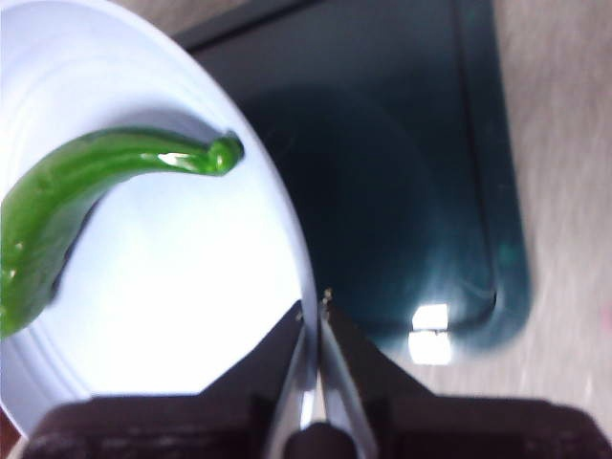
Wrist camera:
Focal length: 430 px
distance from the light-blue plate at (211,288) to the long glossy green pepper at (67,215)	3 in
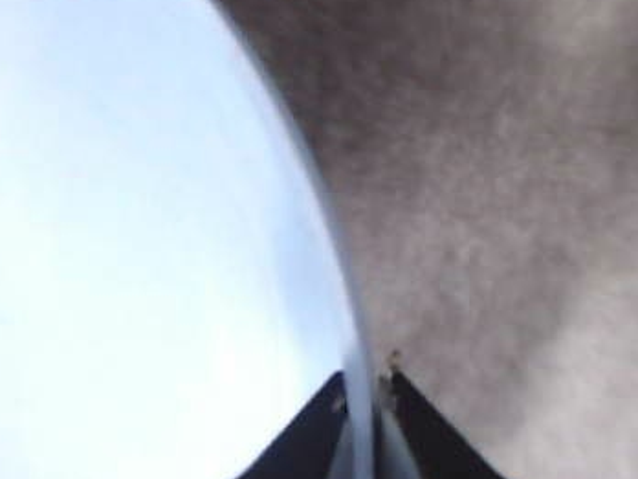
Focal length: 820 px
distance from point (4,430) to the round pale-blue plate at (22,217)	2 in
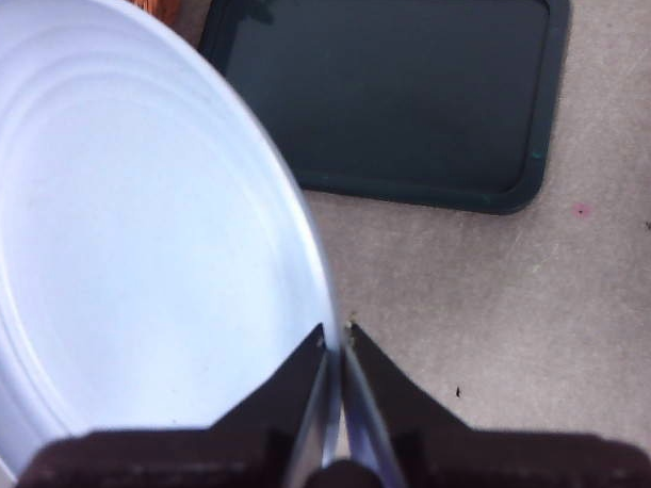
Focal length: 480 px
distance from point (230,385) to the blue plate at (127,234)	3 in
